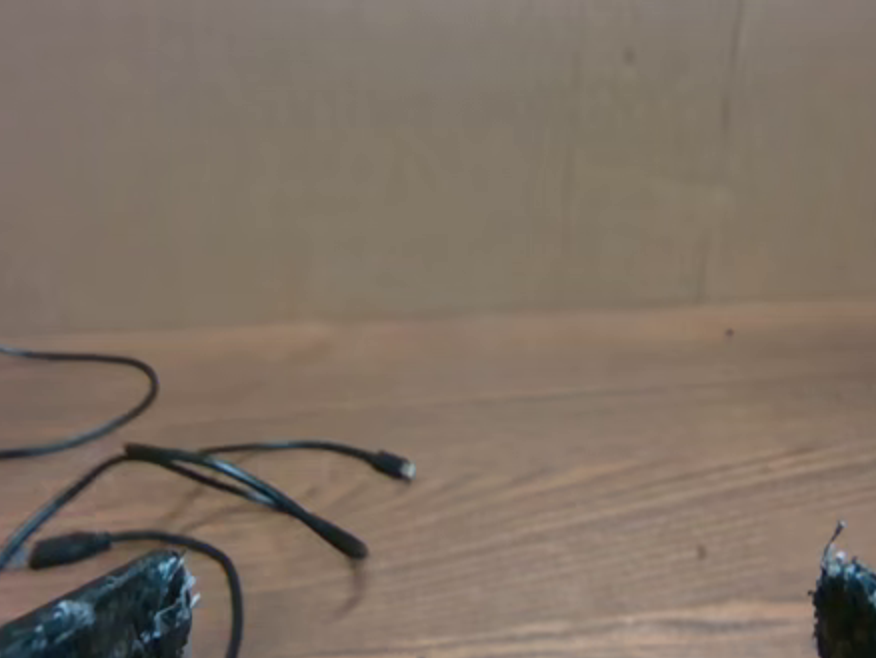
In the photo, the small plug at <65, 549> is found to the left of the gripper.
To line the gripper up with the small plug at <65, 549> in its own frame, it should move 9.2 inches to the left and 6.5 inches down.
